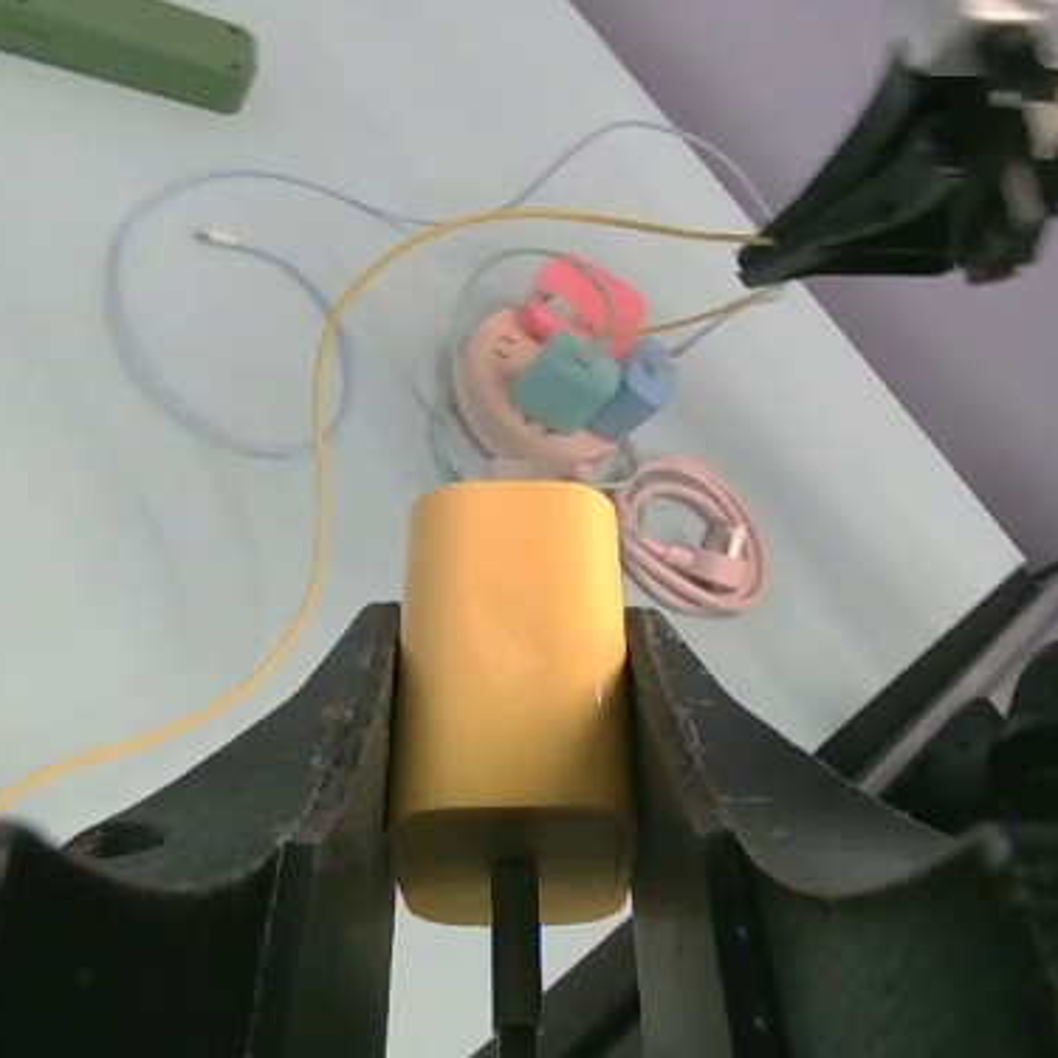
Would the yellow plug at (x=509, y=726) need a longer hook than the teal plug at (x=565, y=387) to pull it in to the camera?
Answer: no
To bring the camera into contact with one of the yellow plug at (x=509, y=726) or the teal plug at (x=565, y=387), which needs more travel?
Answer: the teal plug
